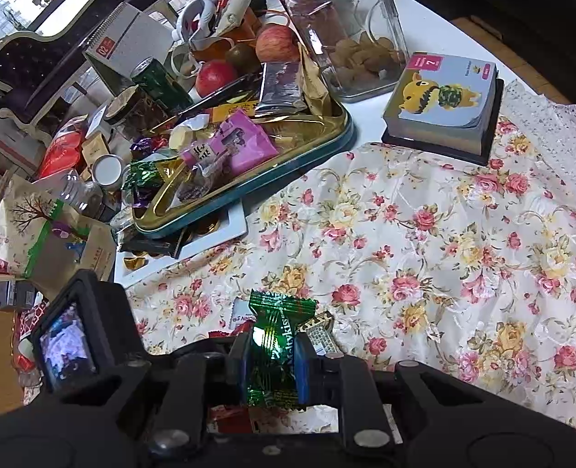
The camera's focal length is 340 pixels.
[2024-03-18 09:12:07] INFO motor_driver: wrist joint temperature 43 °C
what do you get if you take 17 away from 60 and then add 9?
you get 52.
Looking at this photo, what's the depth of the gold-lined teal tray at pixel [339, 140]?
Estimated at 39.3 centimetres.
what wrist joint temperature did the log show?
43 °c
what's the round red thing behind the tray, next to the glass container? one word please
apple
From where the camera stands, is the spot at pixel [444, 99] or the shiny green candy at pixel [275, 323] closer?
Should be the shiny green candy.
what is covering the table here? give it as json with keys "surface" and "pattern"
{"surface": "tablecloth", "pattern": "floral"}
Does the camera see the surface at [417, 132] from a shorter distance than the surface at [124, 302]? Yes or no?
No.
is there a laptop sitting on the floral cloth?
no, there's no laptop on the cloth.
